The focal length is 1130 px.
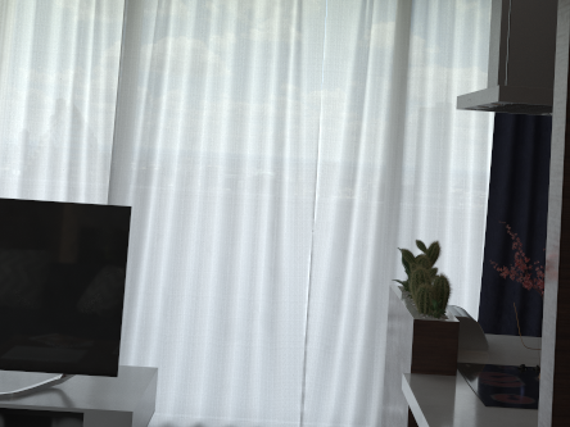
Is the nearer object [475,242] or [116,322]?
[116,322]

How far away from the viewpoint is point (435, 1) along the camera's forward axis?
20.1 ft

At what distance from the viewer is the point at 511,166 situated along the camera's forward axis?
6.06 m

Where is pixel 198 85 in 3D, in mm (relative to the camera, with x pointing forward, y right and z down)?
(6085, -466, -687)

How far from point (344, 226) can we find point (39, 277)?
1.84 metres

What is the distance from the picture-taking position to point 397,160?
611cm

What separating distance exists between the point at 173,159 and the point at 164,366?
3.55ft

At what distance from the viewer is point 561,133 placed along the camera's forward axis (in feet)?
7.09

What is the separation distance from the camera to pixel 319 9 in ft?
20.0

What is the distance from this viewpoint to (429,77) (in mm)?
6159

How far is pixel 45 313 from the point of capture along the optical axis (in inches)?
191

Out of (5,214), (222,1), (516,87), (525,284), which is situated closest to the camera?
(525,284)

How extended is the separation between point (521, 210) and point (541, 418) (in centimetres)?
395

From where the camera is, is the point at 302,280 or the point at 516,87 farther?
the point at 302,280

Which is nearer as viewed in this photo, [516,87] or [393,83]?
[516,87]

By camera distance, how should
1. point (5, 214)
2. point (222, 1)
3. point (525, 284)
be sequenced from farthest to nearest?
point (222, 1), point (5, 214), point (525, 284)

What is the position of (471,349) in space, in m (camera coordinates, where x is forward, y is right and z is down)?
(5.00, 0.80, 0.58)

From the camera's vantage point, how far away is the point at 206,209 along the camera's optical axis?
615 cm

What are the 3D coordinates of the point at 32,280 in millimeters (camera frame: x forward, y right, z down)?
(4855, -1045, 268)

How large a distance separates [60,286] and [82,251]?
167 millimetres

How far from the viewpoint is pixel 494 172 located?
240 inches

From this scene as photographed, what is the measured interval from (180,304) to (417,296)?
1987mm

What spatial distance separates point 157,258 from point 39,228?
4.59ft
